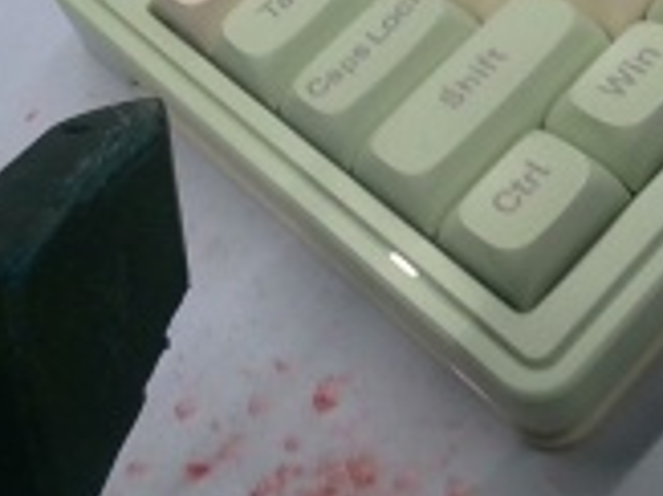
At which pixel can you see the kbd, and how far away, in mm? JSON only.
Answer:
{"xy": [543, 213], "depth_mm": 115}

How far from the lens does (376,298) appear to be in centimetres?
14.4

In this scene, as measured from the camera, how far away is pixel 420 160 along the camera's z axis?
12.5 centimetres

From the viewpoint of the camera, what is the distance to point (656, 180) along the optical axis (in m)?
0.118

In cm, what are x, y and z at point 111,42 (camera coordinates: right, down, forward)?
(-4.0, -3.9, 16.9)

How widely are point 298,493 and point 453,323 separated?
41mm

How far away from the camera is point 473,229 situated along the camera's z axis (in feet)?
0.387

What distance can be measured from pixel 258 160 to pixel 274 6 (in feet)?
0.087

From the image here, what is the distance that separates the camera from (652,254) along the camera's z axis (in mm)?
115

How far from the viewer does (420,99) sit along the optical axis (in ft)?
0.427

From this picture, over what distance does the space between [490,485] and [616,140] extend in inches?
2.14

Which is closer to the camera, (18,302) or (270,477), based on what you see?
(18,302)

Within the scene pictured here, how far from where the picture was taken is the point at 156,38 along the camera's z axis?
0.163 meters

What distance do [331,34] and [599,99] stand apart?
0.159 ft

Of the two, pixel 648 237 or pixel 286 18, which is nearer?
pixel 648 237

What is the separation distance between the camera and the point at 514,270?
0.116 m

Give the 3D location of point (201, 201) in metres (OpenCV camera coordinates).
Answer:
(-0.025, -0.009, 0.178)

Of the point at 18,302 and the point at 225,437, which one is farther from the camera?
the point at 225,437
